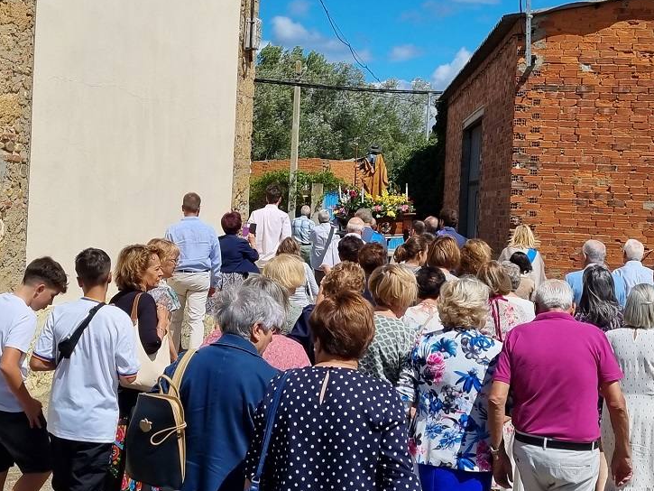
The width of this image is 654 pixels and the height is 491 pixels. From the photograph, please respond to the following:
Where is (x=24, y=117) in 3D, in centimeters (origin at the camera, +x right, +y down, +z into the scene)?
(-264, -112, 736)

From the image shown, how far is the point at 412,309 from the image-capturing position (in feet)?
17.8

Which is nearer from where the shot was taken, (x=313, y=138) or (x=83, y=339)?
(x=83, y=339)

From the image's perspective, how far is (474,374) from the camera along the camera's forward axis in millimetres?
4132

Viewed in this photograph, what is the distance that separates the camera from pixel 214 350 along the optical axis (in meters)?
3.47

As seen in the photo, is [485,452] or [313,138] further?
[313,138]

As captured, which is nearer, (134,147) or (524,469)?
(524,469)

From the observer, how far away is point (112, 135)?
8.84 m

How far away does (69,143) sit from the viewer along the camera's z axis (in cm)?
804

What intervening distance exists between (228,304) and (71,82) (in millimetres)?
5232

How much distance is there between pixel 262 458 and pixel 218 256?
21.1 ft

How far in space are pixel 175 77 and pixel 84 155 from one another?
230cm

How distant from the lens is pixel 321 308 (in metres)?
3.25

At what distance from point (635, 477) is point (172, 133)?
277 inches

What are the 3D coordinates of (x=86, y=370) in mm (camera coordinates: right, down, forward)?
(-1218, 631, 4290)

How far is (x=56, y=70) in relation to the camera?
7798 mm

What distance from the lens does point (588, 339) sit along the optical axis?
13.8 ft

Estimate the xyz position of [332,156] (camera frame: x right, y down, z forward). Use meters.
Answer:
(0.34, -5.61, 53.13)

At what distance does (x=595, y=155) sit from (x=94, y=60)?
7.03 metres

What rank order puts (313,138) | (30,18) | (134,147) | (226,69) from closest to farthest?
(30,18), (134,147), (226,69), (313,138)

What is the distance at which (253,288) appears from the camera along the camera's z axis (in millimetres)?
3644

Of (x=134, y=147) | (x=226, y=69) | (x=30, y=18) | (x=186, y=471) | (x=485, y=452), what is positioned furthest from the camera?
(x=226, y=69)

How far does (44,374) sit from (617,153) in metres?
8.21
